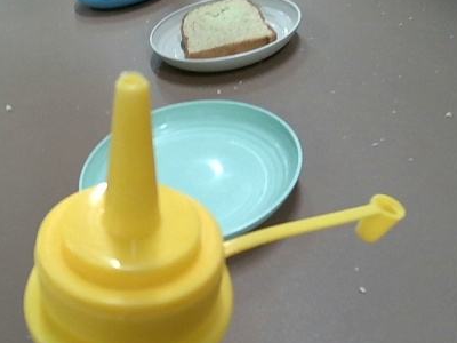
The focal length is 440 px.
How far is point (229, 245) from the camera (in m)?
0.302
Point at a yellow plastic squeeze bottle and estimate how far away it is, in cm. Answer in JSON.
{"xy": [129, 294], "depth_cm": 8.4}
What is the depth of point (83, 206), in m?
0.091
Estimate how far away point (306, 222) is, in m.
0.342
